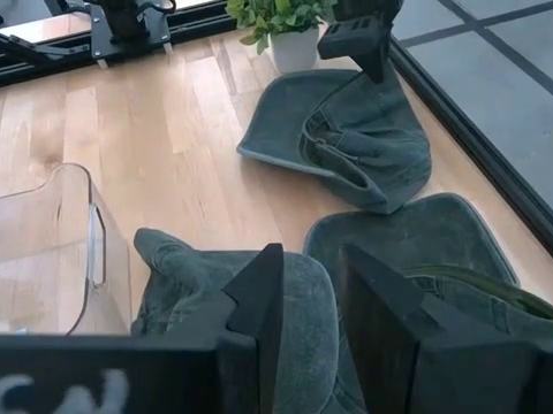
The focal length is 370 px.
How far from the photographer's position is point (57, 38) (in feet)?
2.015

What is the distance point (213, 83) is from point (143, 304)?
342mm

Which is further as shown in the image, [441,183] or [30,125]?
[30,125]

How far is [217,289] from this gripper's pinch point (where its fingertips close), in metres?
0.184

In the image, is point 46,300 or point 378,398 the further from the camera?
point 46,300

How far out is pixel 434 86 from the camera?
19.12 inches

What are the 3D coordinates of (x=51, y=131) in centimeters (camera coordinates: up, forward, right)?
(10.7, 51.9, -31.8)

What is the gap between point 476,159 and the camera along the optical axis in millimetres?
430

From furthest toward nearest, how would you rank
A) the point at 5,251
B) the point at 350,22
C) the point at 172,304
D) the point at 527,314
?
the point at 5,251 → the point at 350,22 → the point at 172,304 → the point at 527,314

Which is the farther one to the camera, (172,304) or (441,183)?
(441,183)

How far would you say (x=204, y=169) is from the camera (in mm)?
459

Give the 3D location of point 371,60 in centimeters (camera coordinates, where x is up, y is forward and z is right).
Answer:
(16.8, 42.6, 10.9)

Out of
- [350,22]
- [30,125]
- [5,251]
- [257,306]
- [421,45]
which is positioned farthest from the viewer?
[421,45]

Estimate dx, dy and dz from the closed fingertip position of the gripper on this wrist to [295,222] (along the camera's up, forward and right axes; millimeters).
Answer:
(1, 296, 11)

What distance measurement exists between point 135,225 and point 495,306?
35.6 centimetres

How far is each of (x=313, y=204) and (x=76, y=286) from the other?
0.265 metres

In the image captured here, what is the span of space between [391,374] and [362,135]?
0.399 metres

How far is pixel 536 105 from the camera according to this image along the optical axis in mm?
1658

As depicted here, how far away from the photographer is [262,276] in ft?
0.269

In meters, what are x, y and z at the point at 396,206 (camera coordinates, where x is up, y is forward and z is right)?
(0.001, 0.392, 0.126)

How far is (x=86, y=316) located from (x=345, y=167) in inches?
11.13

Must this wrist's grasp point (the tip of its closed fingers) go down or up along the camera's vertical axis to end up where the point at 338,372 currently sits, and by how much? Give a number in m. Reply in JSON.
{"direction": "down", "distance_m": 0.111}

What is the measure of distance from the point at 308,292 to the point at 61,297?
0.834 ft

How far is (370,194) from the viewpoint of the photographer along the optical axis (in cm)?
38.4

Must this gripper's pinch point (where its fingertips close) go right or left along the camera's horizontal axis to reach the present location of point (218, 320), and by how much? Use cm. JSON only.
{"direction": "left", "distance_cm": 1.9}

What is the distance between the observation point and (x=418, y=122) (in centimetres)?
45.6

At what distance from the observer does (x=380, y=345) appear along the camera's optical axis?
7.5 cm
